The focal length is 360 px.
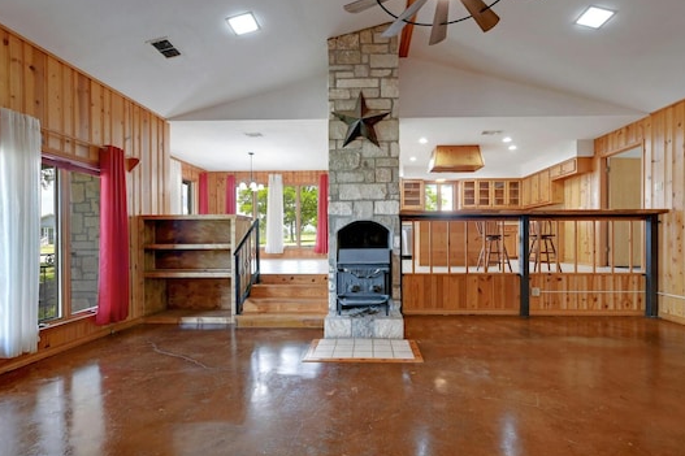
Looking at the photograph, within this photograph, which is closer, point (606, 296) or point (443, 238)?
point (606, 296)

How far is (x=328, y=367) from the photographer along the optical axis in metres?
3.01

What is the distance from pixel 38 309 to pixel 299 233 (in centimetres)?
637

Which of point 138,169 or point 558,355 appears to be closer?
point 558,355

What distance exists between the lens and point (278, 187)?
914 cm

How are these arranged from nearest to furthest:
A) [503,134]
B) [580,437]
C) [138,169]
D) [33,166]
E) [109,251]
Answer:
[580,437] < [33,166] < [109,251] < [138,169] < [503,134]

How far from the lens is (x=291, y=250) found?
9.34m

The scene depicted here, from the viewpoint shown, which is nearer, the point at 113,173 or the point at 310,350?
the point at 310,350

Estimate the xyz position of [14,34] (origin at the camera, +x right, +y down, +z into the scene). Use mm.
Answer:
(-2680, -1585, 3158)

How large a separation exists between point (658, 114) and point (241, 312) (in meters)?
5.92

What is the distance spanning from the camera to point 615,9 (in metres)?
3.17

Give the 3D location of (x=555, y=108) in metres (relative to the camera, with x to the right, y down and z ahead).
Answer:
(2.89, -1.61, 4.78)

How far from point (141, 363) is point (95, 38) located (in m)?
2.94

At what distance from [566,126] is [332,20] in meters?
3.77

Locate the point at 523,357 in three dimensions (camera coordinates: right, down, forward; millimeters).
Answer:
(1616, 1161, 3103)

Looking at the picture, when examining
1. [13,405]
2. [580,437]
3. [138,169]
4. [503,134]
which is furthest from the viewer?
[503,134]

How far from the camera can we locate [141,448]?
1.90 m

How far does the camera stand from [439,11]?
2.60 metres

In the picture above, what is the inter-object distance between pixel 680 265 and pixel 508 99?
9.58ft

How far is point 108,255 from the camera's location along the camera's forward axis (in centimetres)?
397

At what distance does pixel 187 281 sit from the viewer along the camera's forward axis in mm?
5265

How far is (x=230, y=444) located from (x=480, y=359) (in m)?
2.17

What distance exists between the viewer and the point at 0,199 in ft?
9.51
